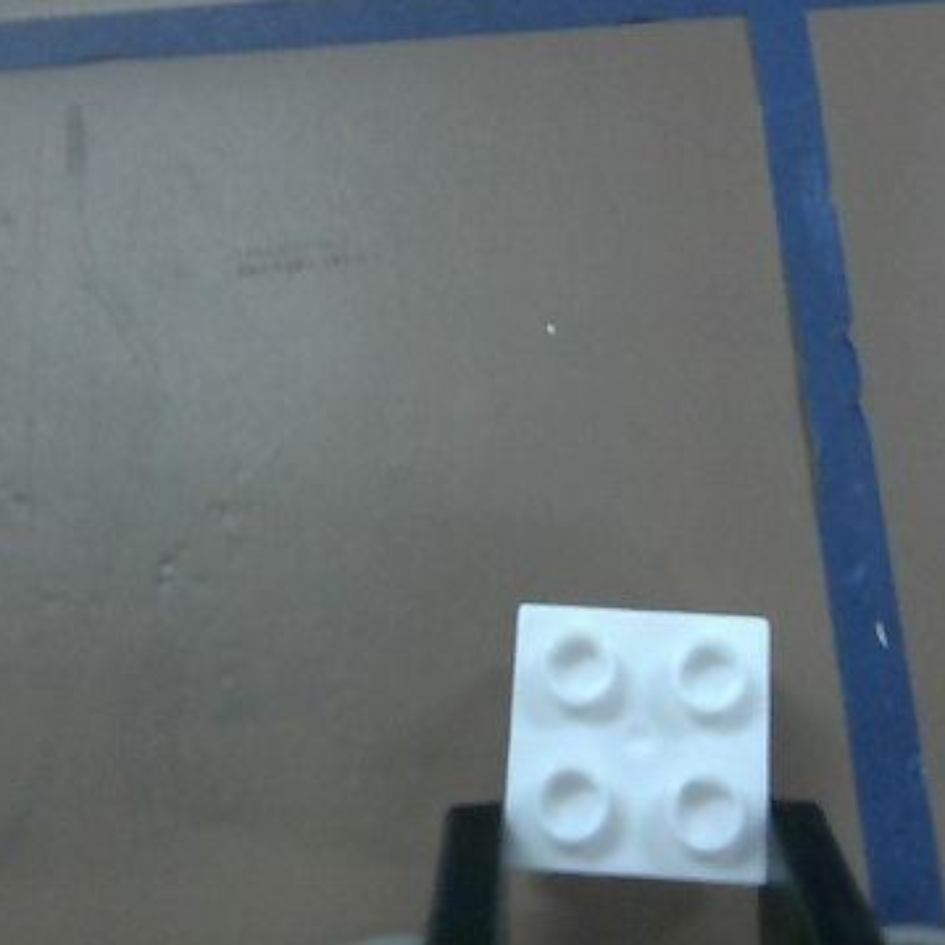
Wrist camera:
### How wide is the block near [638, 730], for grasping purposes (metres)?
0.031 metres

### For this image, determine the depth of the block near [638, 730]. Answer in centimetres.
14.7 centimetres, roughly.

